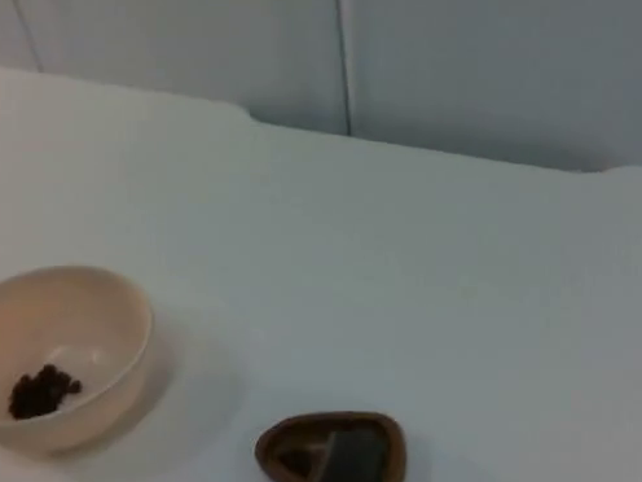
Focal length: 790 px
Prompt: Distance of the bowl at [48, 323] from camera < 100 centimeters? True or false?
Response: True

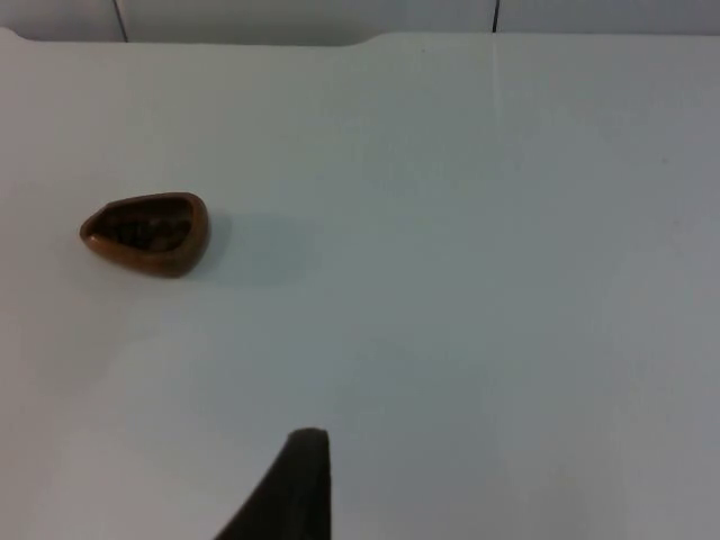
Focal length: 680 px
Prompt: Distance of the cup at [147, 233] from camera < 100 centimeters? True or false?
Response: True

